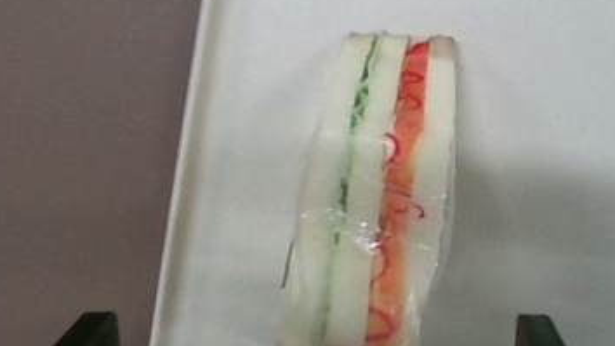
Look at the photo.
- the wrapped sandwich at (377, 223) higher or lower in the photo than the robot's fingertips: higher
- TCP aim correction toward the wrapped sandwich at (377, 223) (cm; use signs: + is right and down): [1.4, -0.3]
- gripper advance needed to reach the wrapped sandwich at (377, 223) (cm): 6.6
